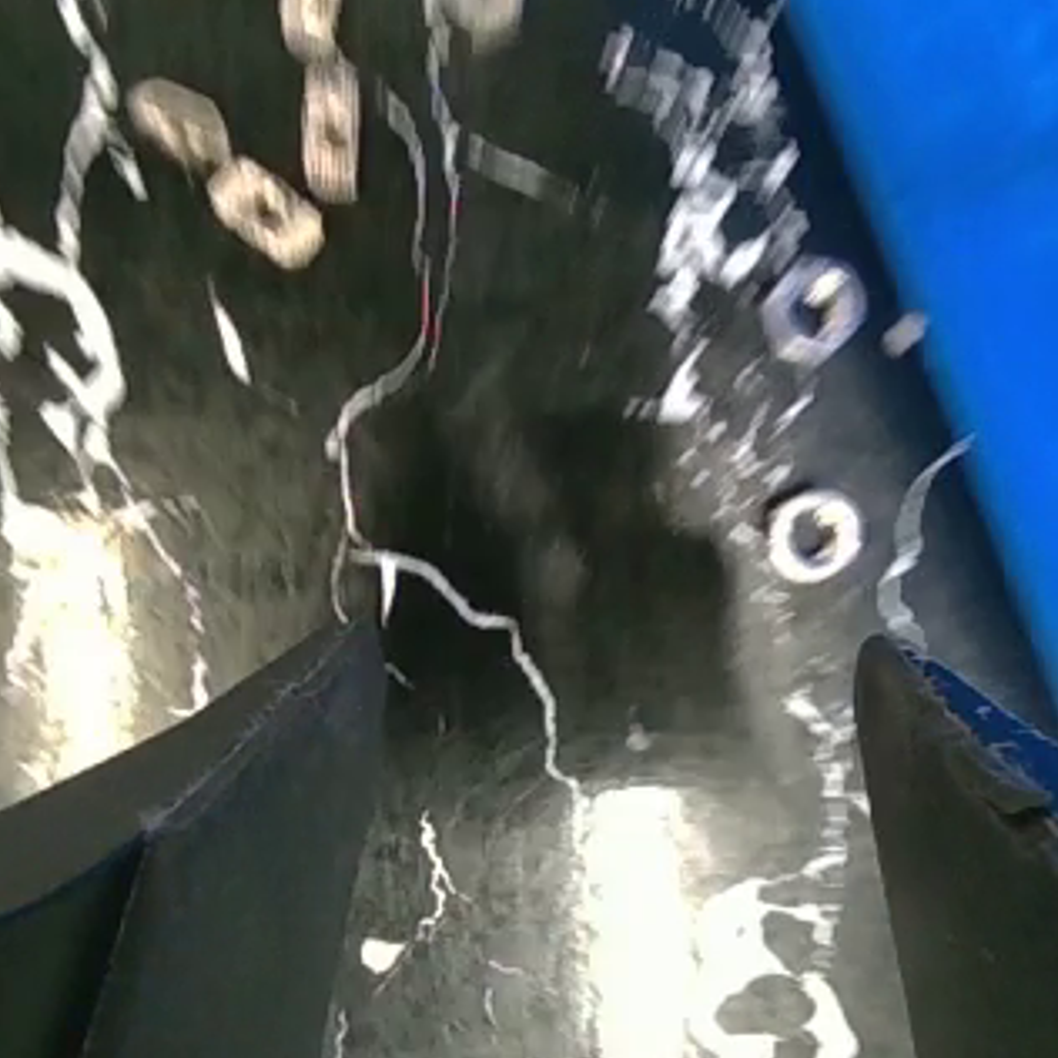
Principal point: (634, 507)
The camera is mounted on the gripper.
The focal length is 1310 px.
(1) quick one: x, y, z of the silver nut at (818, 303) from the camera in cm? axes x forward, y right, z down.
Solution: (20.1, 2.8, -3.1)
